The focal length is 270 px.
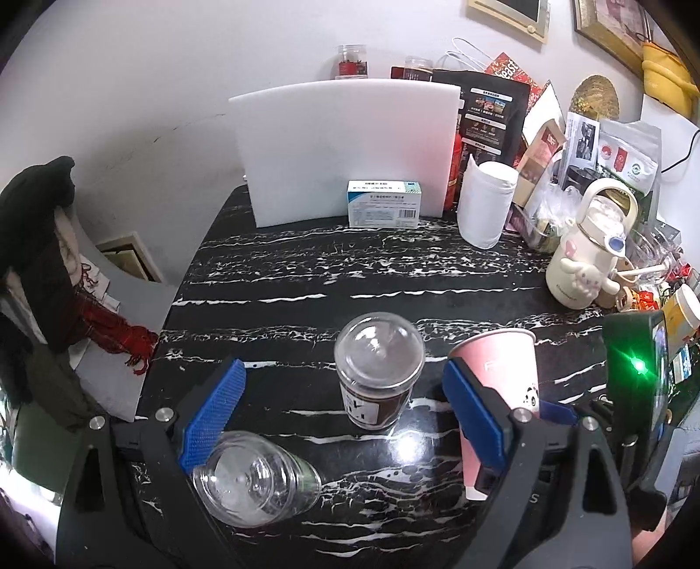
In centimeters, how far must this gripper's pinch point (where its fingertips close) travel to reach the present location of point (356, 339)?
5.0

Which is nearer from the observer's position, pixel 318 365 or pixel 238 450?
pixel 238 450

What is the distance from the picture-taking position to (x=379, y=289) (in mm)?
371

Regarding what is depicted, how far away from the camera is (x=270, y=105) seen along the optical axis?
34.0 centimetres

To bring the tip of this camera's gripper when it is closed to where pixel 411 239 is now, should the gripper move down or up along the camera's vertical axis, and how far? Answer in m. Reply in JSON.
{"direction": "up", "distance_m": 0.104}

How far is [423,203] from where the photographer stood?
1.554 feet

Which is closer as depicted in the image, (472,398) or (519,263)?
(472,398)

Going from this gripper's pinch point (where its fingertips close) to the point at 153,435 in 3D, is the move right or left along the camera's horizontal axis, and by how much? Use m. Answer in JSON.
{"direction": "left", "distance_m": 0.061}

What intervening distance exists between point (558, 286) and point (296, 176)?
1.524 ft

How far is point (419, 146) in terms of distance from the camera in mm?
389

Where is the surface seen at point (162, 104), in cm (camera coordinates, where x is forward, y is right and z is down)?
(47.4, -48.3, -46.6)

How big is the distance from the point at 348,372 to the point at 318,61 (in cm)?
62.6

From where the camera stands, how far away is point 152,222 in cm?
72.5

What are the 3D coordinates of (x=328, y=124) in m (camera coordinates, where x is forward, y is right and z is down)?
(0.371, -0.026, -0.244)

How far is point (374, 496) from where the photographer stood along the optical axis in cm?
19.0

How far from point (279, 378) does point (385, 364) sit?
0.545 ft

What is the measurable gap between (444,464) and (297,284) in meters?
0.303

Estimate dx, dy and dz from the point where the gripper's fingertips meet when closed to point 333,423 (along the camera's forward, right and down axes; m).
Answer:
(0.117, -0.011, 0.112)

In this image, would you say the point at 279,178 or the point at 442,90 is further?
the point at 279,178

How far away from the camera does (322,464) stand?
0.217m

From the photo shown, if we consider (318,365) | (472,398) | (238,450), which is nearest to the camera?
(472,398)

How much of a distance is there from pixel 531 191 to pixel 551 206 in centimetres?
9.6

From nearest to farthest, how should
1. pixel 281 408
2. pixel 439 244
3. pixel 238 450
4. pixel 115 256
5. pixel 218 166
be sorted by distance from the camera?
1. pixel 238 450
2. pixel 281 408
3. pixel 439 244
4. pixel 218 166
5. pixel 115 256

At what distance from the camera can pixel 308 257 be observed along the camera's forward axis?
1.406 ft

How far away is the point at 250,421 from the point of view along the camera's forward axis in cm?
24.9

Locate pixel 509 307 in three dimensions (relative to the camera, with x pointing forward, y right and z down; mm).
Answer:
(332, 235, 39)

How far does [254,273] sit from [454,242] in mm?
338
